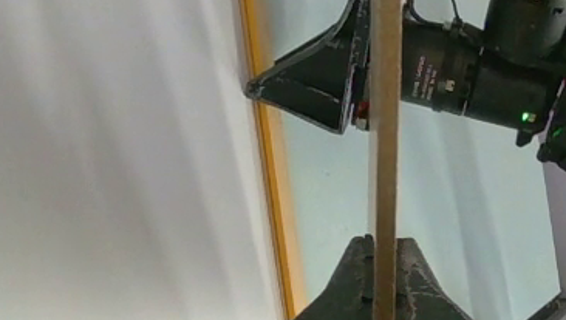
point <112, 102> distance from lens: 17 in
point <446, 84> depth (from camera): 17 in
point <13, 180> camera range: 15 in
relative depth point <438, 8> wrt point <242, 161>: 10 in
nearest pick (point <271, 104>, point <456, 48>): Point <456, 48>
